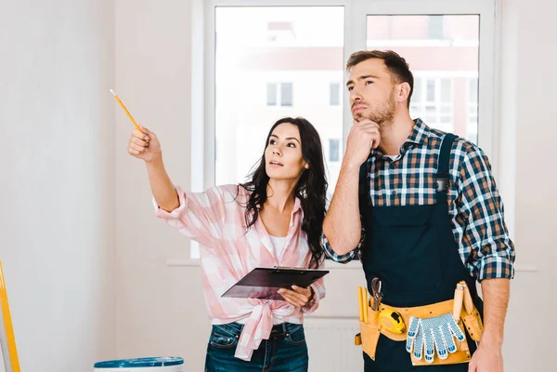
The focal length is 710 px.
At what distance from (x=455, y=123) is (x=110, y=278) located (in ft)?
5.97

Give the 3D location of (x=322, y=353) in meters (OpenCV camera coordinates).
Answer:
(0.20, 0.75, 3.18)

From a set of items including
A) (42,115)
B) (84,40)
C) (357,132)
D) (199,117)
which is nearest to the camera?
(357,132)

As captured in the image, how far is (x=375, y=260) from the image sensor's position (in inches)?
77.1

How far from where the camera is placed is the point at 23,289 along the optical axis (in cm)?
220

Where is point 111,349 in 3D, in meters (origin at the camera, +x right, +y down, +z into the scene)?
(-0.75, 0.73, 3.20)

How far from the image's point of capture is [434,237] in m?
1.87

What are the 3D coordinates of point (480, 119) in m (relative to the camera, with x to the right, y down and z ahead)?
(0.99, -0.33, 3.48)

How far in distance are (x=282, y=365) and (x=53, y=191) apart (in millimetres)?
1012

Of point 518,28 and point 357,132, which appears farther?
point 518,28

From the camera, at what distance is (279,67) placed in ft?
11.7

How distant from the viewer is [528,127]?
3.18 meters

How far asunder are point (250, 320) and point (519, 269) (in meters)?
1.63

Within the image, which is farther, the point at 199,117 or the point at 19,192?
the point at 199,117

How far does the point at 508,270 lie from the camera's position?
1792 millimetres

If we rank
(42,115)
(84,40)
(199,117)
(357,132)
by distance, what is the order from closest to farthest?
(357,132)
(42,115)
(84,40)
(199,117)

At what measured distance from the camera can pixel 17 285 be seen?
84.7 inches

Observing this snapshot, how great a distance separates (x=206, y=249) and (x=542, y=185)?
1.78 metres

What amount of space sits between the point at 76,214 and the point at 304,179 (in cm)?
99

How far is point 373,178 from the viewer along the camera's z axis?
199 cm

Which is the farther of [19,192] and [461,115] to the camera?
[461,115]

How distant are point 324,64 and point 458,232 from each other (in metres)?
1.83

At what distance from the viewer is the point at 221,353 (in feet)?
6.63
